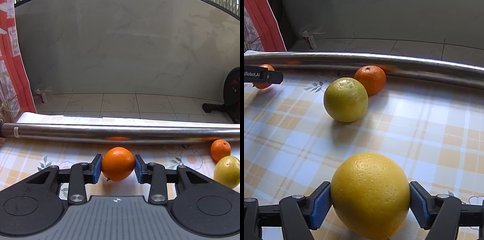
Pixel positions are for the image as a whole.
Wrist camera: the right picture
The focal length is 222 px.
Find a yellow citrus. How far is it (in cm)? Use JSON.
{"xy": [370, 196], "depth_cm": 11.3}
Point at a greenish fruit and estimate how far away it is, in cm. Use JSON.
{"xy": [345, 99], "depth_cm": 21.7}
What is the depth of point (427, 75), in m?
0.25
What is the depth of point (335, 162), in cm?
21.1
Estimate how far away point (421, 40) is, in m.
1.24
